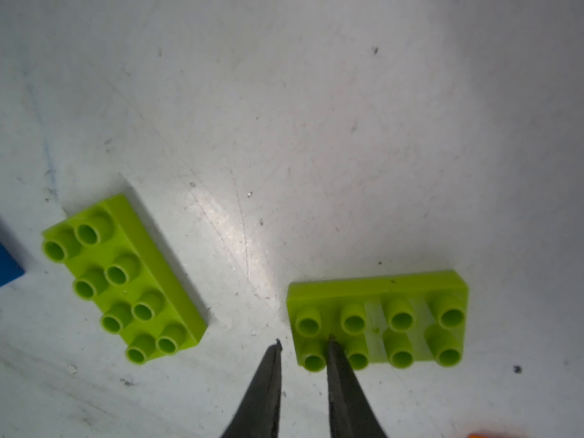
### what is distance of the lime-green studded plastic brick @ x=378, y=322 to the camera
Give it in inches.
3.5 inches.

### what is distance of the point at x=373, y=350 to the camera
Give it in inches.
3.7 inches.

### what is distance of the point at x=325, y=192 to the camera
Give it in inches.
3.4 inches.

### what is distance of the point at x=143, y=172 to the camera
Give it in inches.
3.6 inches.

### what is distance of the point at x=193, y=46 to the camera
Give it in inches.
3.0 inches.

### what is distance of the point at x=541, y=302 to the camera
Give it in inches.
3.5 inches.

